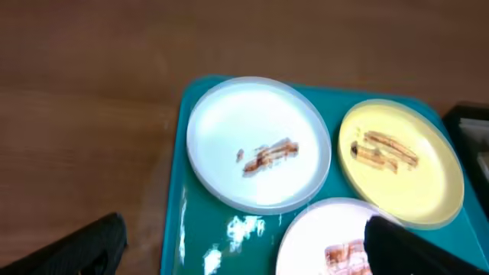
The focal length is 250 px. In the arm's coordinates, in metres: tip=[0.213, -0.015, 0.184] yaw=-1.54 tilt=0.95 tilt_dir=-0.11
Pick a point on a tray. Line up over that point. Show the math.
Tray: at (218, 237)
Spot straight below the gripper: (208, 251)
Error right in the image ≈ 0.008 m
Error up in the image ≈ 0.015 m
Image right, in the arm's axes = (cos(yaw), sin(yaw)) = (cos(-1.54), sin(-1.54)) = (0.031, -1.000)
Image up, in the arm's axes = (-sin(yaw), cos(yaw)) = (1.000, 0.031)
Move = error right × image right + error up × image up = 0.008 × (0.031, -1.000) + 0.015 × (1.000, 0.031) = (0.015, -0.008) m
Goal = tip + move = (0.213, -0.015) + (0.015, -0.008) = (0.228, -0.023) m
Length of the move = √(0.015² + (-0.008)²) = 0.017 m
Already lined up (within 0.02 m)? 0.017 < 0.02, so yes
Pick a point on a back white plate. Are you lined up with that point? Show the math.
Back white plate: at (258, 141)
Spot straight below the gripper: (208, 251)
Error right in the image ≈ 0.055 m
Error up in the image ≈ 0.135 m
Image right, in the arm's axes = (cos(yaw), sin(yaw)) = (cos(-1.54), sin(-1.54)) = (0.031, -1.000)
Image up, in the arm's axes = (-sin(yaw), cos(yaw)) = (1.000, 0.031)
Move = error right × image right + error up × image up = 0.055 × (0.031, -1.000) + 0.135 × (1.000, 0.031) = (0.137, -0.051) m
Goal = tip + move = (0.213, -0.015) + (0.137, -0.051) = (0.350, -0.066) m
Length of the move = √(0.137² + (-0.051)²) = 0.146 m
Lined up (within 0.02 m)? 0.146 ≥ 0.02, so no
